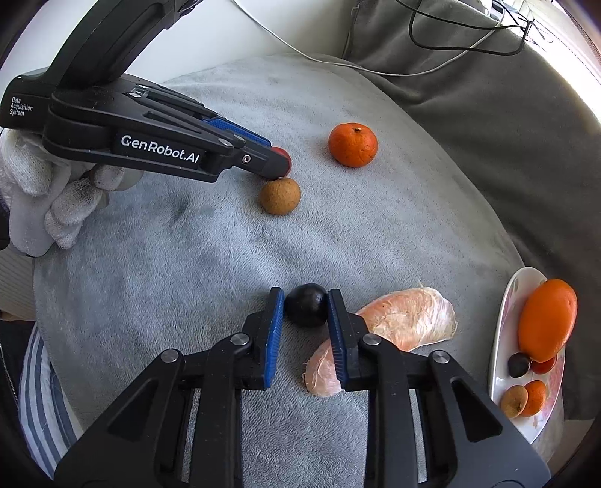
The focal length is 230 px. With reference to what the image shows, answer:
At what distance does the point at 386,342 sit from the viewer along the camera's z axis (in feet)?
0.246

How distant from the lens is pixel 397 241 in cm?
15.8

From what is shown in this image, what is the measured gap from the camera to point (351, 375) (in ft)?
0.214

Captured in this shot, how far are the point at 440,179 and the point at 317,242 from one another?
0.151 metres

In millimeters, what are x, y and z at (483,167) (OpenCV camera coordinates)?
(228, -87, 215)

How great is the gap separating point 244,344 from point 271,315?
21 millimetres

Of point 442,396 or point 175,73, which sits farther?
point 175,73

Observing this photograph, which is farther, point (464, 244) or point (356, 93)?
point (356, 93)

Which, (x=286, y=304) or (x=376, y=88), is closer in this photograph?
(x=286, y=304)

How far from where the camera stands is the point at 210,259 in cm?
13.0

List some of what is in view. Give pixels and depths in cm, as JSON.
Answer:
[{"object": "small dark round fruit", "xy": [306, 305], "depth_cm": 11.5}]

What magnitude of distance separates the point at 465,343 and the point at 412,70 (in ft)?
1.111

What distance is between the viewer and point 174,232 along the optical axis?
13.4 centimetres

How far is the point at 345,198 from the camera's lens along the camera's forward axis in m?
0.170

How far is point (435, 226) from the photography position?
0.171 m

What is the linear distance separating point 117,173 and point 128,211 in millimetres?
48

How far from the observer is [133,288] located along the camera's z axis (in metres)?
0.111

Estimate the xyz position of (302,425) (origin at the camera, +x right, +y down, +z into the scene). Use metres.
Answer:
(0.000, 0.101, 0.094)
